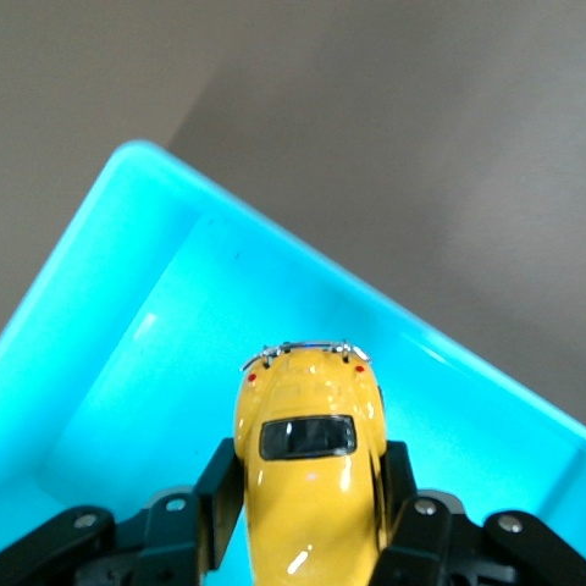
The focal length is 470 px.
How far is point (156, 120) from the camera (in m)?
0.304
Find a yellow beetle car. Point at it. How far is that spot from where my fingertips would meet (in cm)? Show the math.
Where the fingertips would meet: pixel (316, 466), depth ~ 16.4 cm
Yellow beetle car: pixel (310, 415), depth ~ 12.9 cm
Forward = object depth - fingertip depth = 12.9 - 16.4 = -3.5 cm
Right of the fingertips ~ 0.1 cm
Down from the fingertips ~ -2.7 cm
Distance = sqrt(forward**2 + right**2 + down**2) = sqrt((-3.5)**2 + 0.1**2 + (-2.7)**2) = 4.4 cm
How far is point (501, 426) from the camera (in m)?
0.299
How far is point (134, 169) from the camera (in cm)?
22.7
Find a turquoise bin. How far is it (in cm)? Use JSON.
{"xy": [98, 402], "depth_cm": 30.4}
